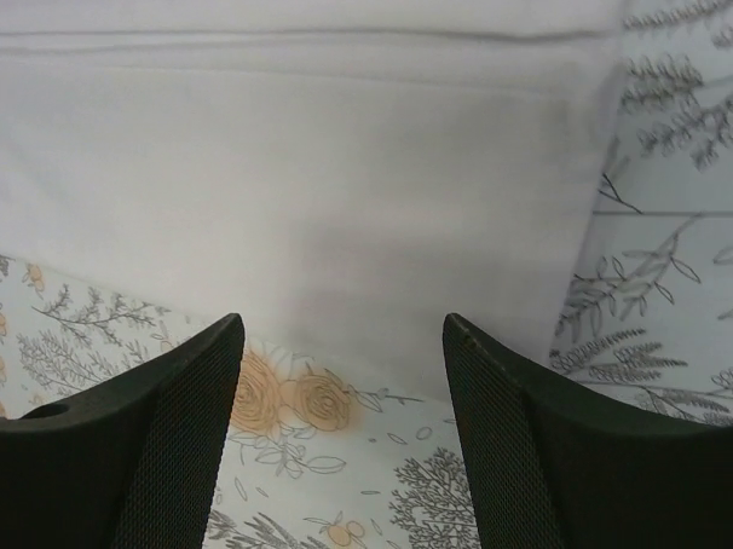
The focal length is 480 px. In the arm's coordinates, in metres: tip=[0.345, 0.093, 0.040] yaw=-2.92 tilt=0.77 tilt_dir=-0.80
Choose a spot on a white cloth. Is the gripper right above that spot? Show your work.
White cloth: pixel (336, 156)
Spot straight below the gripper: (379, 299)
Error right in the picture ≈ -0.016 m
Error up in the picture ≈ 0.051 m
Picture right, in the arm's axes = (cos(yaw), sin(yaw)) = (cos(-2.92), sin(-2.92)) = (-0.976, -0.220)
Picture up, in the arm's axes = (-sin(yaw), cos(yaw)) = (0.220, -0.976)
Move = error right × picture right + error up × picture up = -0.016 × (-0.976, -0.220) + 0.051 × (0.220, -0.976) = (0.027, -0.046) m
New position = tip + move = (0.345, 0.093) + (0.027, -0.046) = (0.372, 0.047) m
Length of the move = √(0.027² + (-0.046)²) = 0.053 m
Lined up (within 0.02 m)? 0.053 ≥ 0.02, so no
